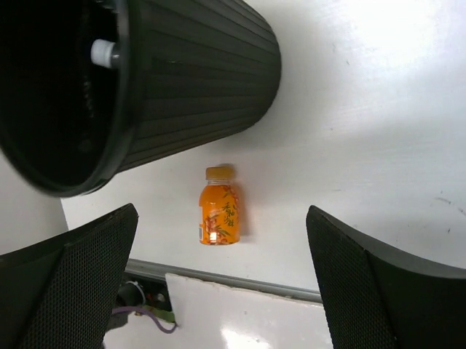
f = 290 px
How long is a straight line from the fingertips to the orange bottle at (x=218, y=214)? 27.2 centimetres
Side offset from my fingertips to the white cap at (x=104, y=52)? left: 15.2 centimetres
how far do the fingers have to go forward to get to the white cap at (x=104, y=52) 25.3 centimetres
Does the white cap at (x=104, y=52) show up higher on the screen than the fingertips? yes
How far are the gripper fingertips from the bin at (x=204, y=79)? 11.9 centimetres
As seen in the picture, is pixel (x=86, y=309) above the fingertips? no
